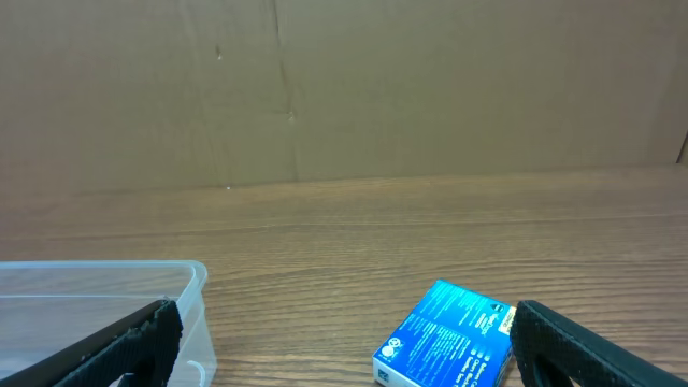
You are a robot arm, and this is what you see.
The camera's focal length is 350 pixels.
[request] Find: distance between gripper tips and the container at pixel column 66, row 299. Report lengths in m.
[reply] about 0.330m
[request] Hand frame: the blue box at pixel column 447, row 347's up/down offset from the tool axis (m)?
[reply] down by 0.147m
[request] I want to know how far the blue box is from the camera. Report lengths in m.
[reply] about 0.264m
[request] Left or right: where is the blue box relative to the jaws?
[reply] right
